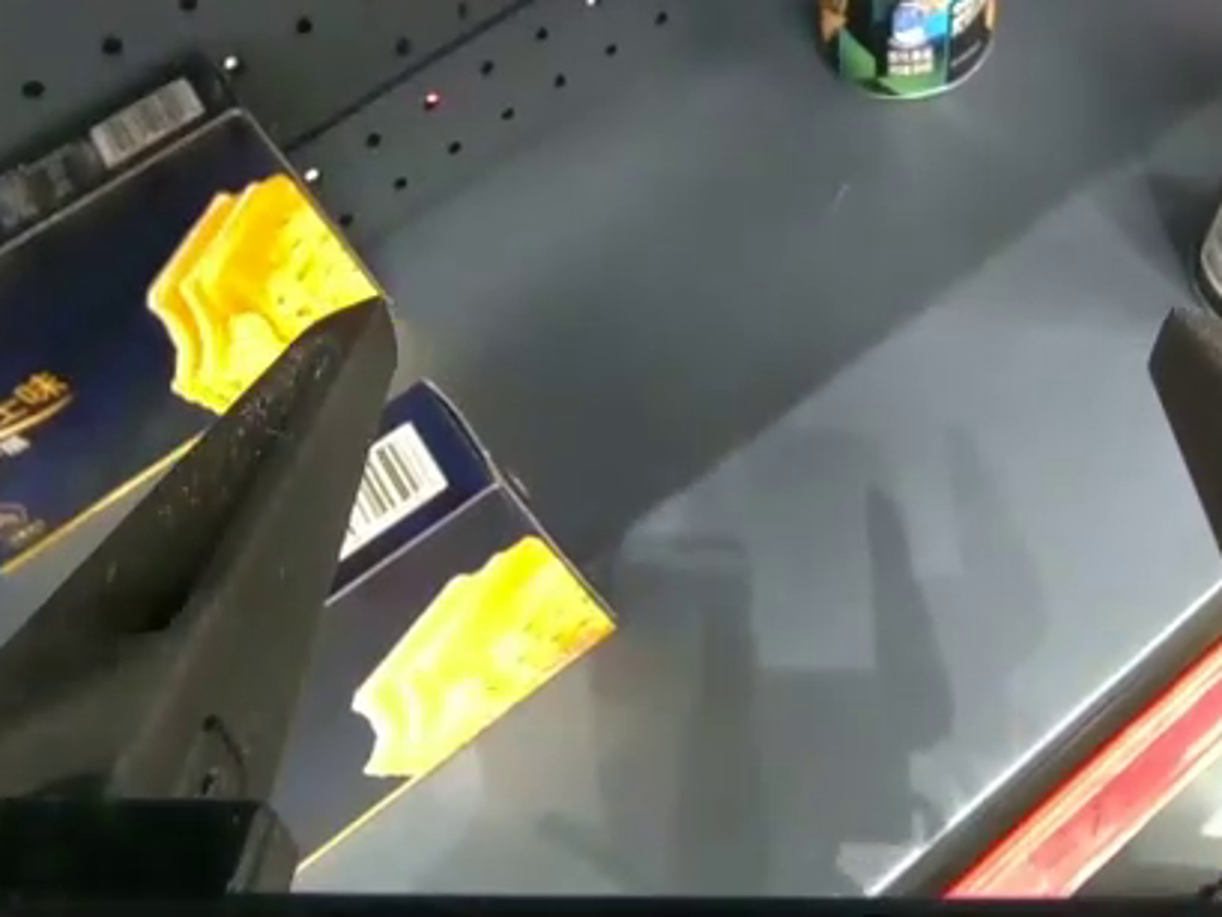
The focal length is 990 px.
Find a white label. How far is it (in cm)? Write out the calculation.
Pixel: (168, 109)
Edge pixels: (99, 151), (197, 92)
Apparent size = √((197 - 99)² + (151 - 92)²) = 114 px
True size ≈ 3.1 cm
Distance from the camera = focal length × true size / apparent size = 990 × 3.1 / 114 = 26.9 cm
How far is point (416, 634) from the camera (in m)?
0.215
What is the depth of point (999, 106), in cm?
36.7
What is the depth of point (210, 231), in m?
0.291
